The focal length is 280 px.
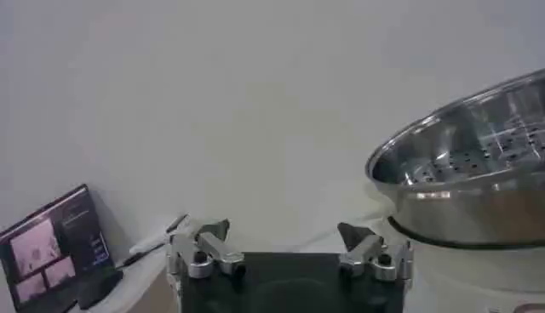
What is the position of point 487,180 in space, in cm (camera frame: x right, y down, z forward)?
(17.6, 1.7, 22.9)

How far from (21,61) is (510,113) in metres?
1.15

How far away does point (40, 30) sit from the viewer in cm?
76.5

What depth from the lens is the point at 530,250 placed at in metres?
0.23

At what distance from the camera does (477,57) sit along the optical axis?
24.50 inches

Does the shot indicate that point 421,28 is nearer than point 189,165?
Yes

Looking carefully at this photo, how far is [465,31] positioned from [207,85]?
2.006 ft

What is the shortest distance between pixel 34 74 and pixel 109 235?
1.666 feet

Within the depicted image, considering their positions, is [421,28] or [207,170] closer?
[421,28]

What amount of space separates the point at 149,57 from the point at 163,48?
4.6 cm

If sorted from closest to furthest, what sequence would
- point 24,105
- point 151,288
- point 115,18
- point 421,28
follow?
point 151,288 → point 421,28 → point 115,18 → point 24,105

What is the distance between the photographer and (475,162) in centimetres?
41.2

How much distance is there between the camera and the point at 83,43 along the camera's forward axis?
75.5cm

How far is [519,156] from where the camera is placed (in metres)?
0.37

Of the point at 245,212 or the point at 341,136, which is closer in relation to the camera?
the point at 341,136

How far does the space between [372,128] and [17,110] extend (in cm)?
100.6

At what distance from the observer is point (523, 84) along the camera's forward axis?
0.41 meters

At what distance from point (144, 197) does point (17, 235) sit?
0.45 metres

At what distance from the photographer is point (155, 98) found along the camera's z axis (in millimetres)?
756

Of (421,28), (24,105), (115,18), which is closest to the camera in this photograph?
(421,28)

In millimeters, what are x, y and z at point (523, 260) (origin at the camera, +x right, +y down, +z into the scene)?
(213, 86, 238)

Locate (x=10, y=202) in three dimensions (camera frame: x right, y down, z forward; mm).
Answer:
(-822, 134, 874)

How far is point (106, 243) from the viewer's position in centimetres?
79.7
